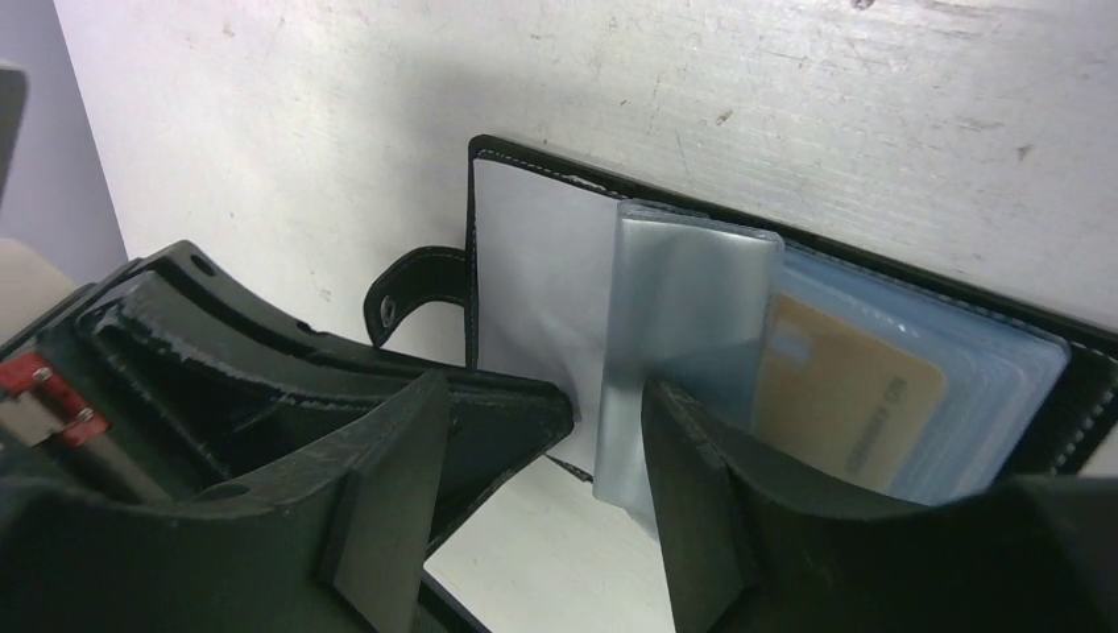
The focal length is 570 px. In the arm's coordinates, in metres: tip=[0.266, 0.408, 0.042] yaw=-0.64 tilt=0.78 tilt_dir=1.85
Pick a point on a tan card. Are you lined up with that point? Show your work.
Tan card: pixel (852, 392)
Spot straight below the gripper: (596, 350)
Offset right in the picture ≈ 0.067 m
Offset up in the picture ≈ 0.015 m (measured in the arm's xy plane; from this camera angle, the point appears below the landing spot)
Picture right, in the arm's axes = (cos(yaw), sin(yaw)) = (cos(-0.64), sin(-0.64)) = (0.802, -0.597)
Picture up, in the arm's axes = (-sin(yaw), cos(yaw)) = (0.597, 0.802)
Move = offset right * picture right + offset up * picture up = 0.067 * (0.802, -0.597) + 0.015 * (0.597, 0.802) = (0.063, -0.028) m
Target = tip + move = (0.266, 0.408) + (0.063, -0.028) = (0.329, 0.380) m
Distance to move = sqrt(0.063^2 + (-0.028)^2) = 0.069 m
Lined up (within 0.02 m)? 0.069 >= 0.02, so no
